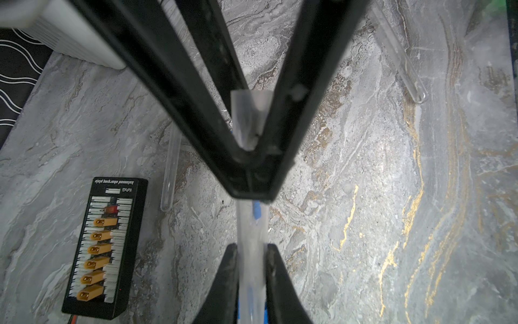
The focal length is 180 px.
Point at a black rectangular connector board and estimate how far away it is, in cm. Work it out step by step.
Location: (99, 281)
Opposite edges: (78, 241), (136, 251)
Span in the image = sqrt((136 - 78)**2 + (251 - 241)**2) = 59 px
Real span ~ 6.9 cm
Distance = focal length * real span / span in the image = 180 * 6.9 / 59 = 21.1 cm
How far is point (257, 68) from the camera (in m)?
0.259
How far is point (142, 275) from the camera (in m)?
0.215
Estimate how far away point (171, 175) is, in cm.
24.0
